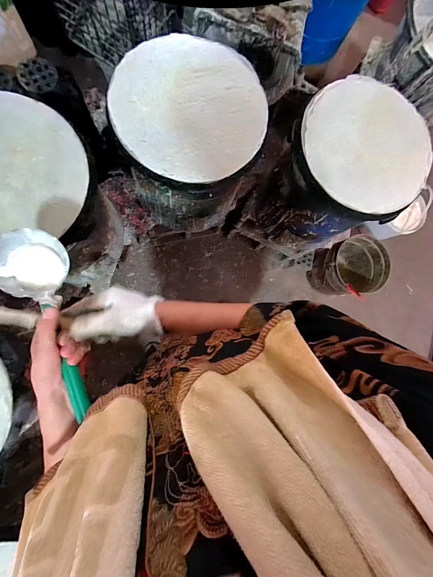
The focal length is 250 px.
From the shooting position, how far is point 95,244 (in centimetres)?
73.6

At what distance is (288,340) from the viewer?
8.39 inches

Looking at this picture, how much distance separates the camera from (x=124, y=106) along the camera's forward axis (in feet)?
1.957

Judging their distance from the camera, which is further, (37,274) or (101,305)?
(37,274)

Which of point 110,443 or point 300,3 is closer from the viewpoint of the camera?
point 110,443

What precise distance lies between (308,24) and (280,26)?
0.419m

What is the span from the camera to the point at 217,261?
1466 mm

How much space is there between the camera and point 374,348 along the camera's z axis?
0.219 m

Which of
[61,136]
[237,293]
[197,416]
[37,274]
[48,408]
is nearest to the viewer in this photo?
[197,416]

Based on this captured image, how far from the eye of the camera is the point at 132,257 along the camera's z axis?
142.9cm

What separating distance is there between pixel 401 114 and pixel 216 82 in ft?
1.658

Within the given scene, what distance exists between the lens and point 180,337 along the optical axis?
0.356 metres

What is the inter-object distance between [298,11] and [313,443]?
112.3cm

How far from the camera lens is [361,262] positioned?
4.467 ft

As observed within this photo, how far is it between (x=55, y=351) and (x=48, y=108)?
560mm

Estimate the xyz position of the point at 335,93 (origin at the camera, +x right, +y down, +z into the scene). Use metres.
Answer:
(0.320, -0.524, 0.683)

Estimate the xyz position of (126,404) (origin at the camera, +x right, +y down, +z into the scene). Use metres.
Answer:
(-0.088, 0.114, 0.249)

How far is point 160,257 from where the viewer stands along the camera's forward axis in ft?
4.697

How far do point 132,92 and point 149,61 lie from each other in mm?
100

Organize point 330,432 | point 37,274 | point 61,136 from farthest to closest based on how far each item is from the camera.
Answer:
point 61,136, point 37,274, point 330,432

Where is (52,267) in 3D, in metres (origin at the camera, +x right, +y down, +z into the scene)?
(-0.279, -0.036, 0.432)

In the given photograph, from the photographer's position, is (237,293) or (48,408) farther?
(237,293)

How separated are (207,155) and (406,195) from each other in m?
0.540
